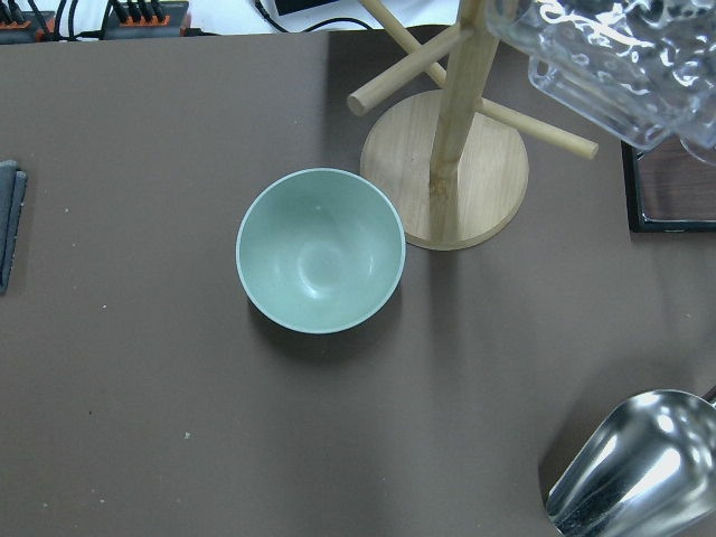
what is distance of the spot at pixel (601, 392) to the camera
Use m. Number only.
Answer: 0.435
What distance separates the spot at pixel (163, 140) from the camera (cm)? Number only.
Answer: 50.3
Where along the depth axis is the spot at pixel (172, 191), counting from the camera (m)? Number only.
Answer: 0.492
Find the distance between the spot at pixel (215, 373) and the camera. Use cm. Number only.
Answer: 45.4
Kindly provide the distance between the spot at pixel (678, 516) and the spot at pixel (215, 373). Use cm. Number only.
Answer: 38.6
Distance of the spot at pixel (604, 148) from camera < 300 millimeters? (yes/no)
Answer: No.
